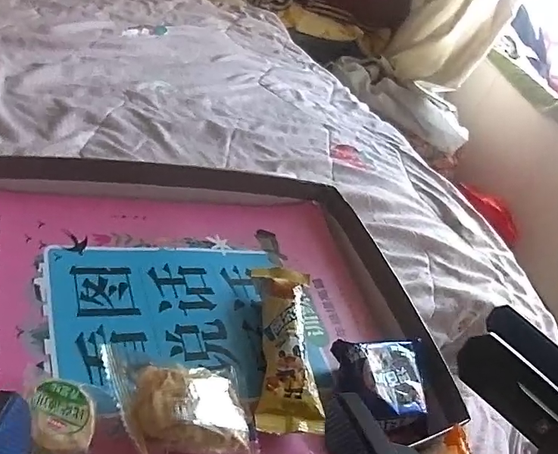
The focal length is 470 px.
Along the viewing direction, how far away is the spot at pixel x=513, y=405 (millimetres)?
135 millimetres

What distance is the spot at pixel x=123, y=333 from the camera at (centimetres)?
24.1 centimetres

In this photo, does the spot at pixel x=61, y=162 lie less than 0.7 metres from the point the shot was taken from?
yep

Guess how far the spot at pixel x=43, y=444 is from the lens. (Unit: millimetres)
156 millimetres

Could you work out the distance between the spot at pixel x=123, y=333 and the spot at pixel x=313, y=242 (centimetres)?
18.1 centimetres

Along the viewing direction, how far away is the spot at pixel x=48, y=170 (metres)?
0.283 metres

